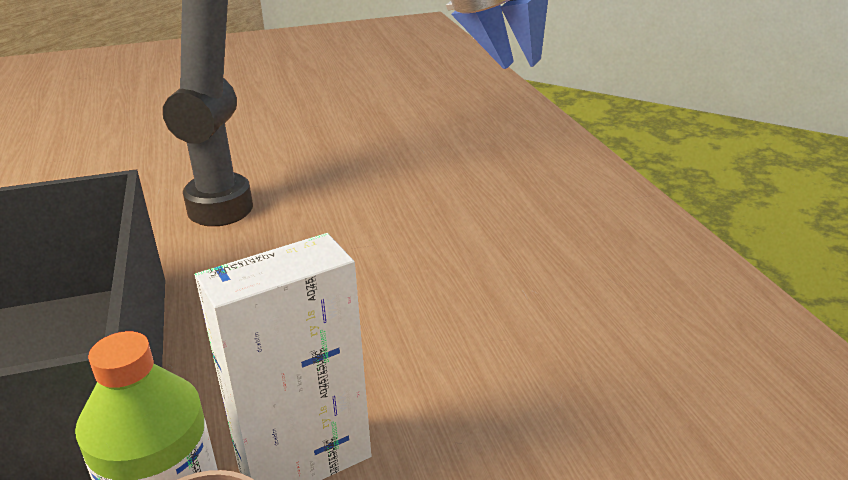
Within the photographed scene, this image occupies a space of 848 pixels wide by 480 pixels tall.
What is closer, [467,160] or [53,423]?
[53,423]

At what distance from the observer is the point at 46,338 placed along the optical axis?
0.642 meters

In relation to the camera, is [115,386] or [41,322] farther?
[41,322]

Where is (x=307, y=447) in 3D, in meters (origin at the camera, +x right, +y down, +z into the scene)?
(-0.077, 0.137, 0.487)

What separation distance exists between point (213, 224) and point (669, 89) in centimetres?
284.3

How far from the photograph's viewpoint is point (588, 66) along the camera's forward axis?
338.8cm

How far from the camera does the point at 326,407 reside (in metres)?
0.480

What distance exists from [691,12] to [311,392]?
9.888 ft

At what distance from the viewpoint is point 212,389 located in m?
0.588

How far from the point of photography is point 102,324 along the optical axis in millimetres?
657

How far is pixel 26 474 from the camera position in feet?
1.540

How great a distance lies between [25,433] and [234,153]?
0.557 m

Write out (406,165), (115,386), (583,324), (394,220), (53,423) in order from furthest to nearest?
(406,165), (394,220), (583,324), (53,423), (115,386)

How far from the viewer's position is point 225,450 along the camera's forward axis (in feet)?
1.752

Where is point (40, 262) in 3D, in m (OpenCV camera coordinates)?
(-0.346, 0.020, 0.667)

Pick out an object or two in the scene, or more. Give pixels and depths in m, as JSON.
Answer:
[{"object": "box", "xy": [290, 359], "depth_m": 0.445}]

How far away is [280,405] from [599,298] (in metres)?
0.337

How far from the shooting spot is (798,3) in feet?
9.271
